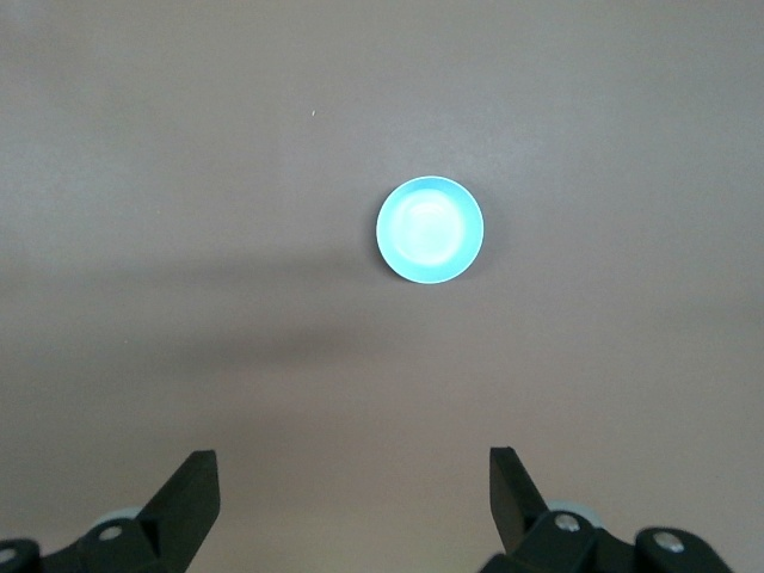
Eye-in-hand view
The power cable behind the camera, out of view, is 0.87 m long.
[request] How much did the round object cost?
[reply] Can't tell from the photo.
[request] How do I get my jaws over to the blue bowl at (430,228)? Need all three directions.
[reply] 0.069 m to the right, 0.085 m up, 0.402 m forward.
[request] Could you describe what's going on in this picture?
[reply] A round, light blue dish sits alone on a plain greyish surface, with soft shadows across it. Two black gripper fingers reach in from the bottom left and bottom right corners.
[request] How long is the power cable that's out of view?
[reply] The power cable is 0.87 m long.
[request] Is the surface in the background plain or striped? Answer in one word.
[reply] Plain
